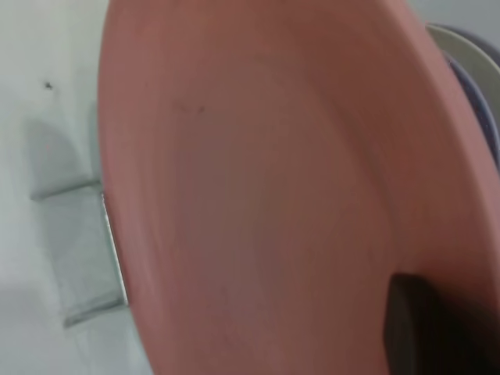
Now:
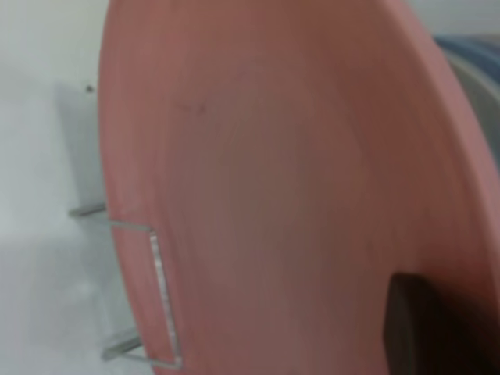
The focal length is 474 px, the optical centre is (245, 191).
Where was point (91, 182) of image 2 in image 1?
[50, 168]
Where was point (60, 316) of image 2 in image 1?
[25, 287]
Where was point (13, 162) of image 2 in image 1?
out of view
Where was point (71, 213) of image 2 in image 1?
[32, 196]
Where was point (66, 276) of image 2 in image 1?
[30, 252]
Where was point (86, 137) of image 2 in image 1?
[44, 129]
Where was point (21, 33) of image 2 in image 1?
out of view
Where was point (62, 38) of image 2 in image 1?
[21, 42]
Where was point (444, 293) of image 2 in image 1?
on the gripper
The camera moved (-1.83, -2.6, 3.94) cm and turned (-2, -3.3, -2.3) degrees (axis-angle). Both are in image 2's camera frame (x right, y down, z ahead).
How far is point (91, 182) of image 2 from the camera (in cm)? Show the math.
Same point in image 1: (50, 168)
Lens distortion: small
Without the rotation = (50, 168) rotated by (2, 3.3, 2.3) degrees = (82, 145)
Disparity in y = 145 − 182 = -37 px
Pixels from centre = 145 − 191 = -46 px
Depth = (focal length × move down − pixels from centre × move ahead) ÷ disparity = (474 × (-2.6) − (-46) × 3.94) ÷ (-37) = (-1232.4 − (-181.24)) ÷ (-37) = -1051.16 ÷ (-37) = 28.4 cm
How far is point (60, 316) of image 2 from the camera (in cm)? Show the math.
Same point in image 1: (25, 287)
Lens distortion: small
Without the rotation = (25, 287) rotated by (2, 3.3, 2.3) degrees = (55, 260)
Disparity in y = 260 − 316 = -56 px
Pixels from centre = 260 − 191 = 69 px
Depth = (focal length × move down − pixels from centre × move ahead) ÷ disparity = (474 × (-2.6) − 69 × 3.94) ÷ (-56) = (-1232.4 − 271.86) ÷ (-56) = -1504.26 ÷ (-56) = 26.9 cm
